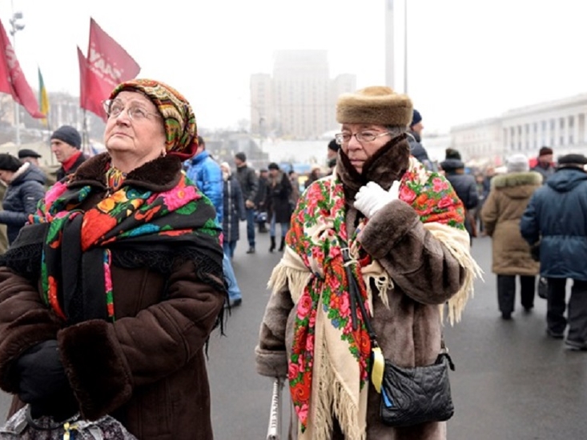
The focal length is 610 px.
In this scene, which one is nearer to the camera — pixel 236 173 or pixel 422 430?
pixel 422 430

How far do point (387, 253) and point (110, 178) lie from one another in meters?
0.99

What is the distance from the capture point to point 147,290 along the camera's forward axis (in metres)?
1.88

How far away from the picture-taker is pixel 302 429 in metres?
2.35

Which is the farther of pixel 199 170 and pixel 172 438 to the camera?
pixel 199 170

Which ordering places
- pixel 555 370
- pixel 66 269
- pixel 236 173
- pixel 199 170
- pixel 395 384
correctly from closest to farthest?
pixel 66 269 → pixel 395 384 → pixel 555 370 → pixel 199 170 → pixel 236 173

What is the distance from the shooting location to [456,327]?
20.8 ft

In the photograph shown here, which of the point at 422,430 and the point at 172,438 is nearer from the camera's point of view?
the point at 172,438

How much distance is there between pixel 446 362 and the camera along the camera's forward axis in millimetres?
2348

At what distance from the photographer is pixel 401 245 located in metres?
2.17

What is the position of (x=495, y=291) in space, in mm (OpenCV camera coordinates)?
(2661, 946, 8143)

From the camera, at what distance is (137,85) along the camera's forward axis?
6.50 ft

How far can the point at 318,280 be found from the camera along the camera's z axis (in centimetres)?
233

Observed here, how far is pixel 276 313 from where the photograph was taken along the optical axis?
2.49m

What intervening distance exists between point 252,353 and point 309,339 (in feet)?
10.7

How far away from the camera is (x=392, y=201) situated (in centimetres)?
217

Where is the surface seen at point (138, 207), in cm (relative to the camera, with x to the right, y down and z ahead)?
(-48, -4, 187)

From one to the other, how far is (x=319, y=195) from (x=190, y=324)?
84 cm

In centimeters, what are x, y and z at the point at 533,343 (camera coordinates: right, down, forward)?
(223, 115, 573)

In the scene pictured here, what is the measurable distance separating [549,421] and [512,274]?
269cm

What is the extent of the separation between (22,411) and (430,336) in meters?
1.42

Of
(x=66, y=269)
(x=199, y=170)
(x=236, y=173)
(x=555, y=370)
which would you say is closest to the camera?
(x=66, y=269)

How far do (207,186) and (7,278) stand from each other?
13.6 feet
